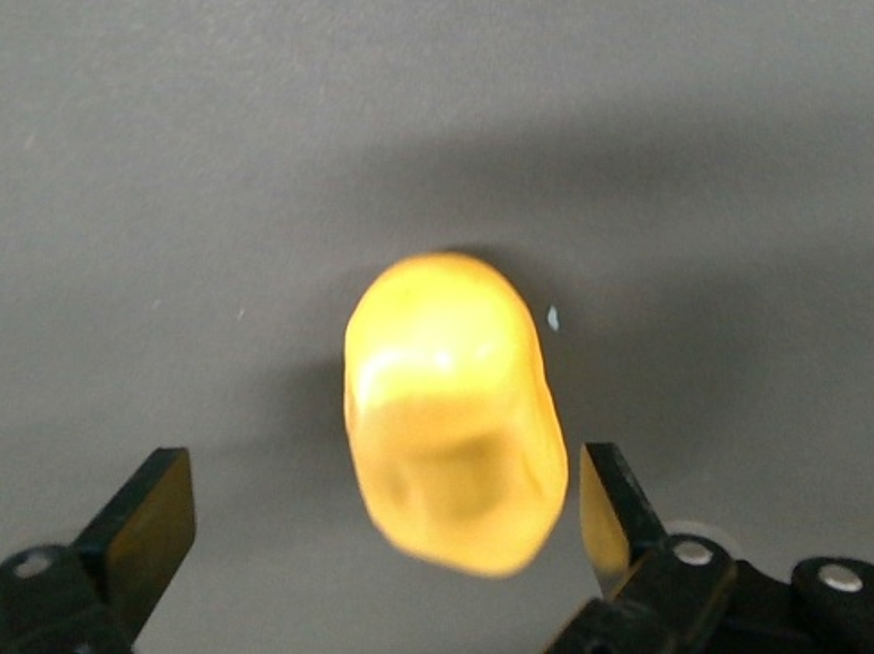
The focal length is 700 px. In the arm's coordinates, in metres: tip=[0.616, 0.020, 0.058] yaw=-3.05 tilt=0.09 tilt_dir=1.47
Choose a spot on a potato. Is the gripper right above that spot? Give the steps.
Potato: pixel (454, 412)
Where the gripper would land: (392, 474)
Gap right in the picture ~ 0.016 m
Gap up in the picture ~ 0.018 m
Picture right, in the arm's axes = (cos(yaw), sin(yaw)) = (cos(-3.05), sin(-3.05)) = (-0.996, -0.091)
Picture up, in the arm's axes = (-sin(yaw), cos(yaw)) = (0.091, -0.996)
Move = gap right * picture right + gap up * picture up = 0.016 * (-0.996, -0.091) + 0.018 * (0.091, -0.996) = (-0.014, -0.019) m
New position = tip + move = (0.616, 0.020) + (-0.014, -0.019) = (0.602, 0.001) m
Distance to move = sqrt((-0.014)**2 + (-0.019)**2) = 0.024 m
Lined up (within 0.02 m)? 0.024 >= 0.02, so no
